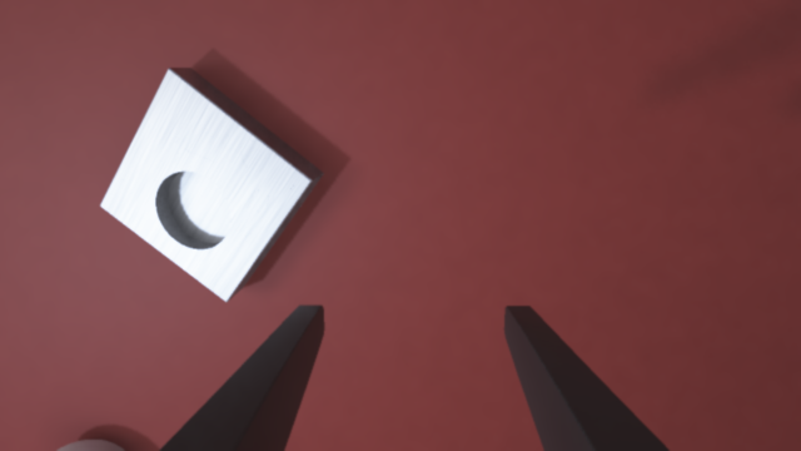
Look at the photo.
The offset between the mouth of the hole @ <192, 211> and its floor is 0.9 centimetres.
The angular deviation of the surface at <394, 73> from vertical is 90°.
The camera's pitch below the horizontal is 69°.
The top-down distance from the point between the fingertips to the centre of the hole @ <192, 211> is 11.2 centimetres.
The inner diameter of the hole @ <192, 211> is 3.7 centimetres.
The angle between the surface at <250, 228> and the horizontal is 0°.
